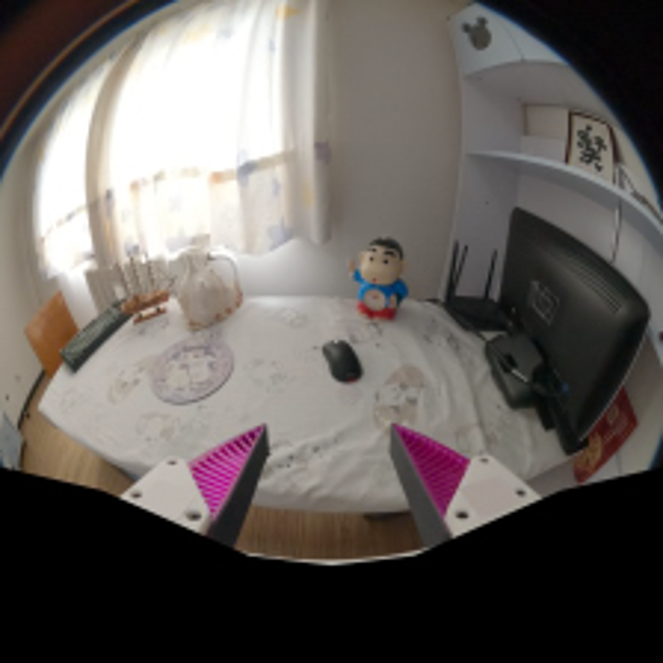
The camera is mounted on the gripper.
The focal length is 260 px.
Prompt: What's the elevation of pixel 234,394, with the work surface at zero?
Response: around 0.0 cm

